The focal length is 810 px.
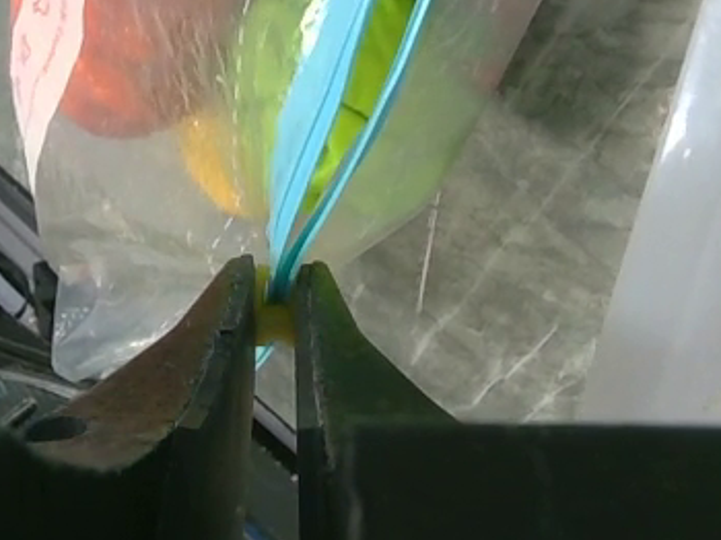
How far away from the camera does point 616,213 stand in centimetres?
24.2

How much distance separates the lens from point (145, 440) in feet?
0.227

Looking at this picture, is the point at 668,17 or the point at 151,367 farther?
the point at 668,17

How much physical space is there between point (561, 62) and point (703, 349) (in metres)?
0.135

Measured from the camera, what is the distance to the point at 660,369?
12.7cm

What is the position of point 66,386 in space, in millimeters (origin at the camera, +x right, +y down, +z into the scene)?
(-94, 37, 258)

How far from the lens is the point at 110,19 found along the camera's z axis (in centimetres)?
20.4

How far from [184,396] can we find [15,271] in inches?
23.28

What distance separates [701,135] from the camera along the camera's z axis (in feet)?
0.356

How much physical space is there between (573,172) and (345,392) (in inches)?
7.04

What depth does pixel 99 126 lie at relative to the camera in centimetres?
21.5

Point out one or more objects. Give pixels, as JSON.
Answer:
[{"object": "light blue zipper", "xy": [345, 27]}, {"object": "lime", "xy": [275, 62]}]

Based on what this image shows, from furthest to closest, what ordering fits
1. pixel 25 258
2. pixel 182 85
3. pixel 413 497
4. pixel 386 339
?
pixel 25 258 > pixel 386 339 > pixel 182 85 > pixel 413 497

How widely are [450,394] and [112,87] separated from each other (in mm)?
175

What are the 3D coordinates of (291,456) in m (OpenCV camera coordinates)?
(-0.036, 0.093, 0.420)

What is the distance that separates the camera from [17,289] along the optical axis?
61.2 centimetres

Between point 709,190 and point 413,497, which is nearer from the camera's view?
point 413,497

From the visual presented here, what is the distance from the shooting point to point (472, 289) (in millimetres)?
292
